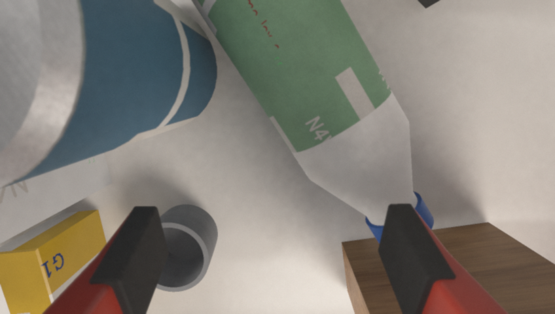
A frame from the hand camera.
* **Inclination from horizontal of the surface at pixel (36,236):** 90°
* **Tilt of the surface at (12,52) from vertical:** 90°
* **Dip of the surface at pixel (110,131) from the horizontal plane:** 90°
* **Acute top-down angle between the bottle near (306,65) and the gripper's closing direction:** 57°
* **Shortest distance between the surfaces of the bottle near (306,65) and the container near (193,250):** 6.4 centimeters
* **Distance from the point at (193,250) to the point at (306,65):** 13.4 centimeters
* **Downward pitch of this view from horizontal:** 78°
